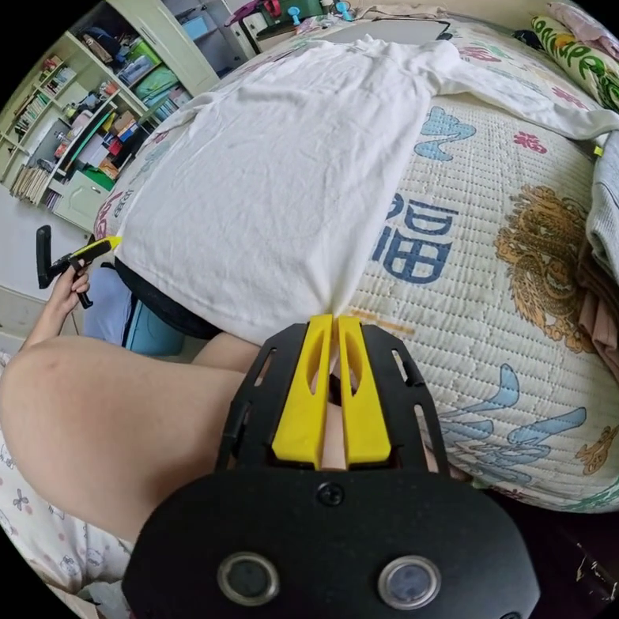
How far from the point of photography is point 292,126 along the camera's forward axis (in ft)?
0.962

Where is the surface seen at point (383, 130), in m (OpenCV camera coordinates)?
(0.096, -0.249, 0.242)

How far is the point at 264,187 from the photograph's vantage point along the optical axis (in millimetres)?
276

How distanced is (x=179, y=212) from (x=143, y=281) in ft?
0.521

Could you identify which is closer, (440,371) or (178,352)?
(440,371)

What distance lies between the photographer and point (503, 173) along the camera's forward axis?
193mm

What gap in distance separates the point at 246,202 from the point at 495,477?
501 mm

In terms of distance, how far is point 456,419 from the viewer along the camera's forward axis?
17.6 centimetres

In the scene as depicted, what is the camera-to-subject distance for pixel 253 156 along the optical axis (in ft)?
0.998

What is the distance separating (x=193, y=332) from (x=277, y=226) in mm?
209

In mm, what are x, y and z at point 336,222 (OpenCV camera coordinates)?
(27, -92, 226)

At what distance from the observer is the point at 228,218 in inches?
11.28

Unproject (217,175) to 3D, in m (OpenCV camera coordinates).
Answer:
(-0.158, -0.226, 0.325)

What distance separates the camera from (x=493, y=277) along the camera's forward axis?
173 millimetres

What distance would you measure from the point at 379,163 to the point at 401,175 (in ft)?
0.099

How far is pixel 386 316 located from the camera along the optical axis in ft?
0.675

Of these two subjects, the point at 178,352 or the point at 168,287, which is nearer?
the point at 168,287

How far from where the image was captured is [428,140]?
24.2 cm

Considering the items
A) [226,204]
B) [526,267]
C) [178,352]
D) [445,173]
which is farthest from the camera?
[178,352]

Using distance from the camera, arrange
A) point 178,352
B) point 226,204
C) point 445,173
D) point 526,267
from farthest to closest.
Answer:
point 178,352
point 226,204
point 445,173
point 526,267

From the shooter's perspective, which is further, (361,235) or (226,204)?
(226,204)

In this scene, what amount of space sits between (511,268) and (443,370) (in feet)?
0.426

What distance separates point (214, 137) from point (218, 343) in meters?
0.446
